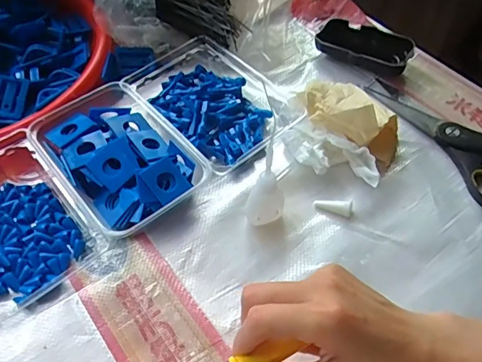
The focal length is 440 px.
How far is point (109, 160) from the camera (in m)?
0.41
